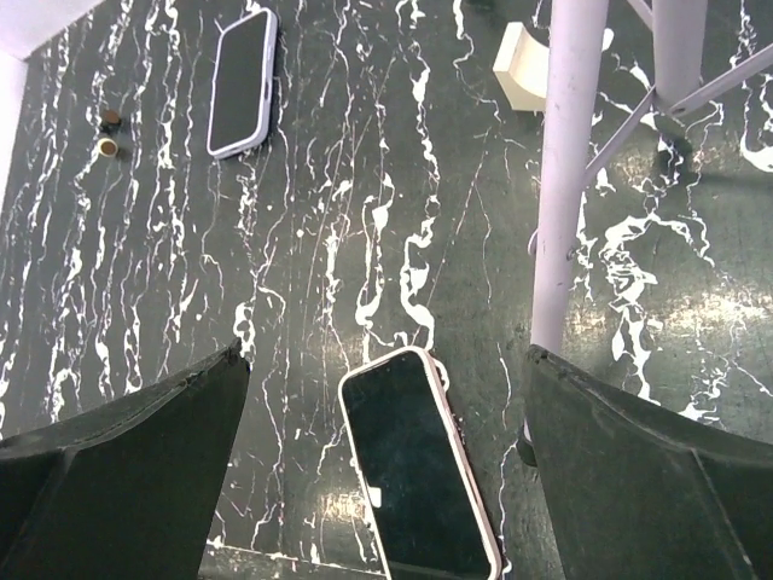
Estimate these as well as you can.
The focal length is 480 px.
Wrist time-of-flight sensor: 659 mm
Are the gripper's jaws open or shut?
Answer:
The jaws are open.
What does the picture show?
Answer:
A gripper's two dark jaws are over a dark, white-veined marble-look surface with two phone-like objects, a pale curved block, small brown and yellowish items, and pale metal legs.
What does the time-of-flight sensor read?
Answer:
It reads 659 mm.
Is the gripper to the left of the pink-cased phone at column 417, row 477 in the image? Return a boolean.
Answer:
true
